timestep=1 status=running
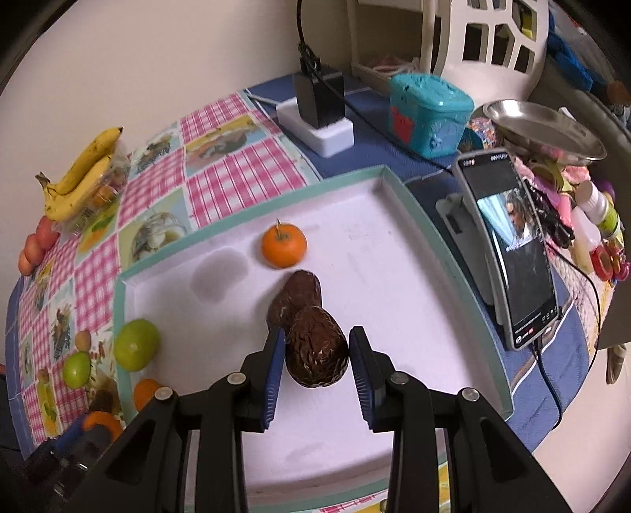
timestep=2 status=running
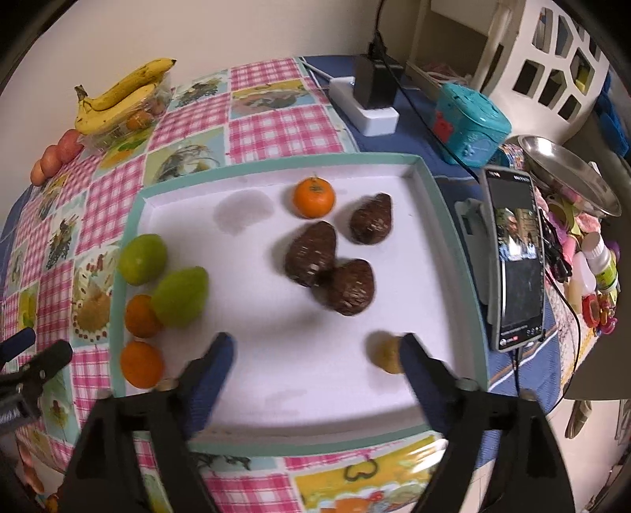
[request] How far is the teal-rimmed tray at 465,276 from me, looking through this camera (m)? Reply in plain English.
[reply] Approximately 0.160 metres.
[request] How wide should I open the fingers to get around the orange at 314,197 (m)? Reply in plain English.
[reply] Something like 0.035 metres.
